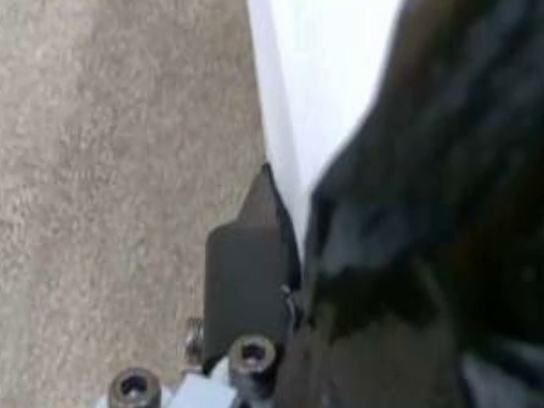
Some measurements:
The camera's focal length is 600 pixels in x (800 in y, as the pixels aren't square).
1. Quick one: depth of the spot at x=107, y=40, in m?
That's 0.288 meters.
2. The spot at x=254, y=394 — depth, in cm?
About 9.7 centimeters.
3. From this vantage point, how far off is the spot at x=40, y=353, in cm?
25.2 centimeters or so.
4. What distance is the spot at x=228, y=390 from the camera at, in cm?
The depth is 8.8 centimeters.
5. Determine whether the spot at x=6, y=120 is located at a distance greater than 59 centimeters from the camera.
No.
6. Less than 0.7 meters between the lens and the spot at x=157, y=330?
Yes.
